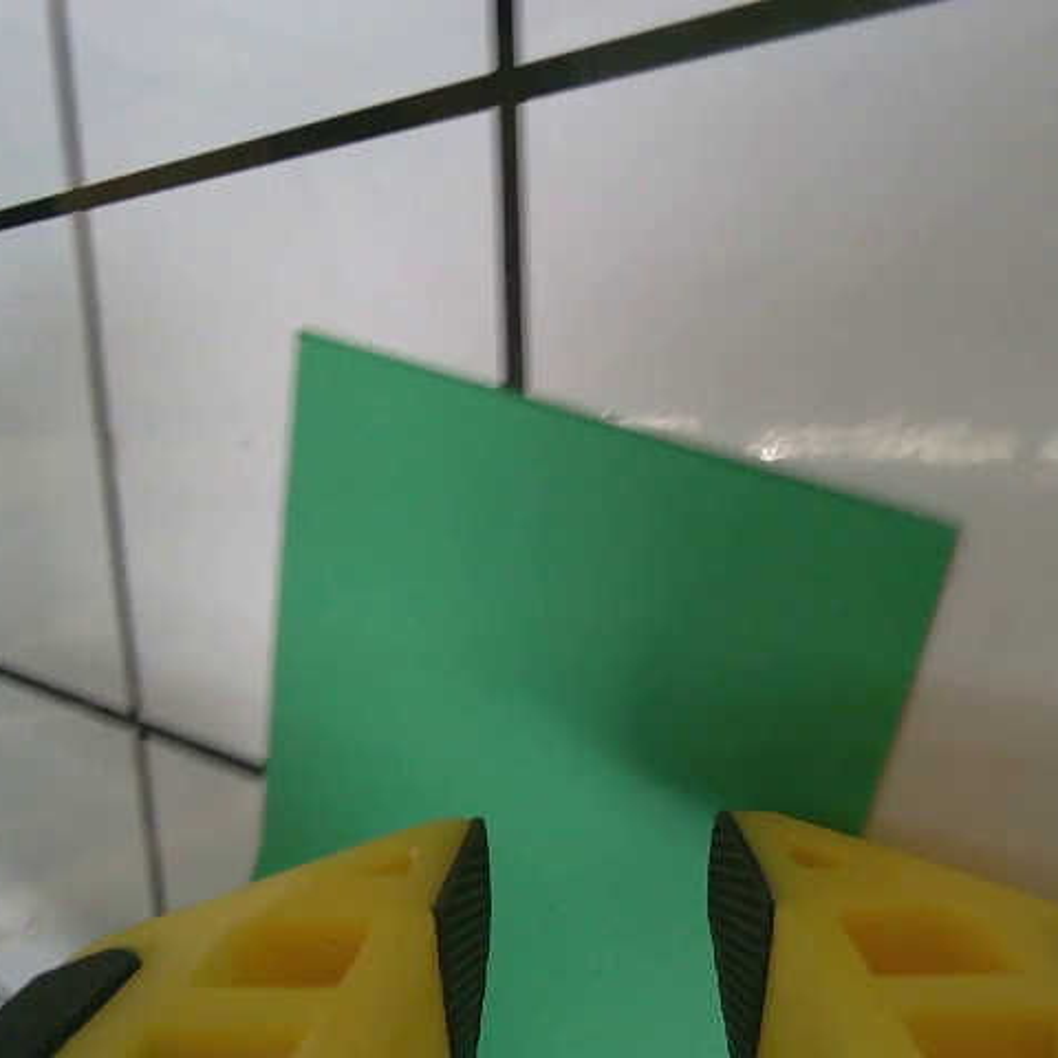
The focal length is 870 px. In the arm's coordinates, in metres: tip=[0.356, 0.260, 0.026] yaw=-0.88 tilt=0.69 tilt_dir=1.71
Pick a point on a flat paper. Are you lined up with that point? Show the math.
Flat paper: at (607, 596)
Going straight down, the gripper lands at: (665, 814)
Gap right in the picture ≈ -0.007 m
Gap up in the picture ≈ 0.026 m
Picture right, in the arm's axes = (cos(yaw), sin(yaw)) = (cos(-0.88), sin(-0.88)) = (0.637, -0.771)
Picture up, in the arm's axes = (-sin(yaw), cos(yaw)) = (0.771, 0.637)
Move = gap right × picture right + gap up × picture up = -0.007 × (0.637, -0.771) + 0.026 × (0.771, 0.637) = (0.016, 0.022) m
New position = tip + move = (0.356, 0.260) + (0.016, 0.022) = (0.372, 0.282) m
Distance to move = √(0.016² + 0.022²) = 0.027 m
Lined up (within 0.02 m)? 0.027 ≥ 0.02, so no
